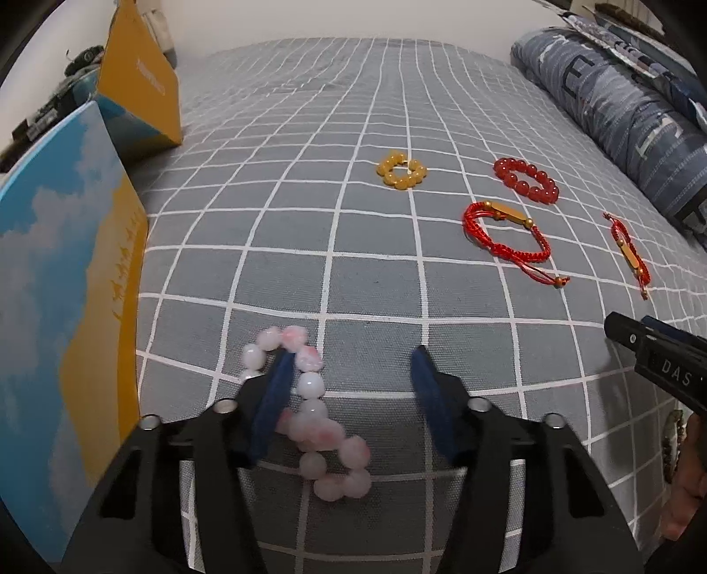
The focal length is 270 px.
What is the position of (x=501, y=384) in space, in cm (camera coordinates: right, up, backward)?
(7.1, -4.5, -10.8)

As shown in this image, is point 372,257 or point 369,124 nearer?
point 372,257

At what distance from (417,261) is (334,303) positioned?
0.052 metres

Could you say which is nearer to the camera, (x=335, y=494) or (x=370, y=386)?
(x=335, y=494)

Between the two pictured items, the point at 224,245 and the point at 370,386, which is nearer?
the point at 370,386

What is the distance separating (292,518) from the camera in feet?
0.251

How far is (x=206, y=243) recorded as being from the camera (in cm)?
15.4

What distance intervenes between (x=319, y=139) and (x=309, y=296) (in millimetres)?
192

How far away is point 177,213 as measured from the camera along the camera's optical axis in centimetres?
17.4

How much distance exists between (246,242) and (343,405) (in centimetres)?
10.8

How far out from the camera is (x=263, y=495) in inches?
3.24

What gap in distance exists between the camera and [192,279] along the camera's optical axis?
0.139 m

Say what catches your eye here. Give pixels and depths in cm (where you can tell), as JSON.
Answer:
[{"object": "grey checked bed", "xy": [354, 247], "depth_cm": 15.2}, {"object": "pink bead bracelet", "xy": [309, 411]}, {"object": "yellow bead ring", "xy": [401, 170]}]

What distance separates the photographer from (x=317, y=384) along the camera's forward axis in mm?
110

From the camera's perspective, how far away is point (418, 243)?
154 millimetres

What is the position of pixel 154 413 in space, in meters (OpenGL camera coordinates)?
(-0.098, -0.062, -0.099)

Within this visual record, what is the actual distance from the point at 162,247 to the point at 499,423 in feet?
0.686

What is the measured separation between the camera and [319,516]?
0.078m
